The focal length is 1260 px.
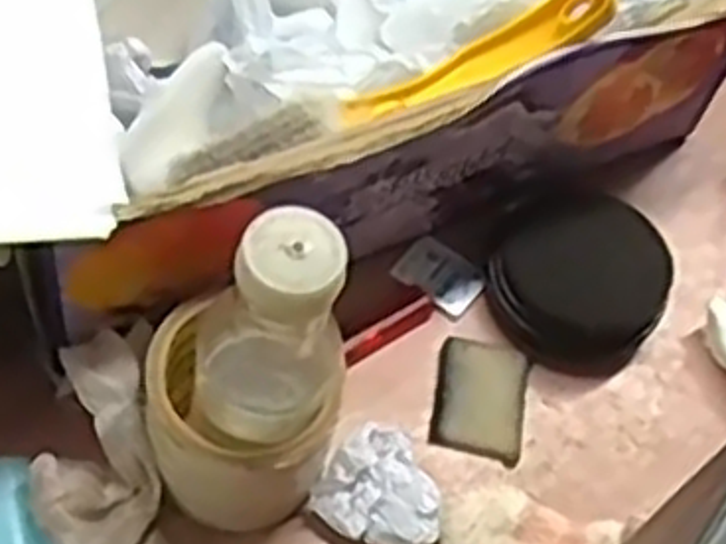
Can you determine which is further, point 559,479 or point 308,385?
point 559,479

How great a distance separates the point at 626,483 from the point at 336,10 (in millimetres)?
282

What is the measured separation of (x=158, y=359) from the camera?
55.7cm

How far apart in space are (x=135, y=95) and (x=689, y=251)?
314 millimetres

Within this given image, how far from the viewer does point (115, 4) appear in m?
0.663

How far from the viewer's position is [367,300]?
0.679 metres

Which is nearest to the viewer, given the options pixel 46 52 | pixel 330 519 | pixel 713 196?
pixel 46 52

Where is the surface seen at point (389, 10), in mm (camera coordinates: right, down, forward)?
(14, -136, 659)

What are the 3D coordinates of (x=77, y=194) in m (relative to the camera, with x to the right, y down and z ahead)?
(-0.113, -0.031, 0.495)

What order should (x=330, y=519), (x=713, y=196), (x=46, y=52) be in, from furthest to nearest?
(x=713, y=196) > (x=330, y=519) > (x=46, y=52)

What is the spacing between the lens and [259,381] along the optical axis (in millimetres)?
554

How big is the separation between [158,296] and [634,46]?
0.254m

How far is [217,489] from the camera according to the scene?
1.938ft

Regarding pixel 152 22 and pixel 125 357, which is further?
pixel 152 22

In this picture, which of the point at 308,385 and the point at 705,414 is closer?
the point at 308,385

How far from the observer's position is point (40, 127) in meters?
0.511

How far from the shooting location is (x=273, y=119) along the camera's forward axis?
1.957ft

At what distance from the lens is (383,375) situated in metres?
0.659

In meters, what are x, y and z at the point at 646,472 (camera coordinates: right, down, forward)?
(0.141, 0.100, 0.646)

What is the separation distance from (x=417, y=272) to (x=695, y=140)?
0.198 metres

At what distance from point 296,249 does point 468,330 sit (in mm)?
230

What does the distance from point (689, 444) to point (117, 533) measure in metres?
0.291

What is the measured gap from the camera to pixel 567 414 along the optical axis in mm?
652
